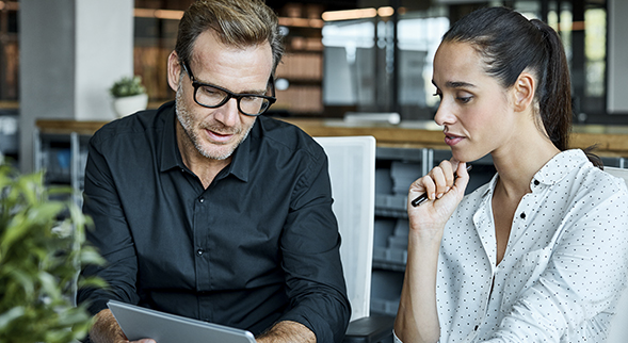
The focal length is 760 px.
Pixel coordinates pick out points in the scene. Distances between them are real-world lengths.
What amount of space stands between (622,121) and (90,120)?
570 centimetres

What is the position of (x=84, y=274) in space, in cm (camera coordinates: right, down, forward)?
(-46, 21, 151)

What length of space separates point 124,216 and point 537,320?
0.89m

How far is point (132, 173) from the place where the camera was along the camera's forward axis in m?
1.69

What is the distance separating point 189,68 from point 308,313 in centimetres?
58

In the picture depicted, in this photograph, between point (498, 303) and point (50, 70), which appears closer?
point (498, 303)

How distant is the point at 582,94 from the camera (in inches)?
322

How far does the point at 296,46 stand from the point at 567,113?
8456mm

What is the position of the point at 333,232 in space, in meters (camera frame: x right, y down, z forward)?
(0.04, 0.13, 1.67)

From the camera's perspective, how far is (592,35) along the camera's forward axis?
26.3 ft

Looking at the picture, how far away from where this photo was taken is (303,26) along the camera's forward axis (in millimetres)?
9887

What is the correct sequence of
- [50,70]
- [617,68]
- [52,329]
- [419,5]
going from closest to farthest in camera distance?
[52,329], [50,70], [617,68], [419,5]

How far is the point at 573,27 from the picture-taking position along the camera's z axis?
8061 millimetres

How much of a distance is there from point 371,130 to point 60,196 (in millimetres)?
2291

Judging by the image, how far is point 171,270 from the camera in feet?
5.34

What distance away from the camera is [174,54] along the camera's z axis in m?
1.70

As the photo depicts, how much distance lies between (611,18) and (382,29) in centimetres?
276

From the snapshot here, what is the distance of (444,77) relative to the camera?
57.7 inches

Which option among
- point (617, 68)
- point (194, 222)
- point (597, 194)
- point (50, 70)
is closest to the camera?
point (597, 194)

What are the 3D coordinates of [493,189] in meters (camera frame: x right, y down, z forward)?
(0.37, 0.04, 1.59)

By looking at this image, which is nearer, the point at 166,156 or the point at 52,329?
the point at 52,329

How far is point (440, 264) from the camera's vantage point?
160cm

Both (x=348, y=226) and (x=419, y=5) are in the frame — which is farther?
(x=419, y=5)
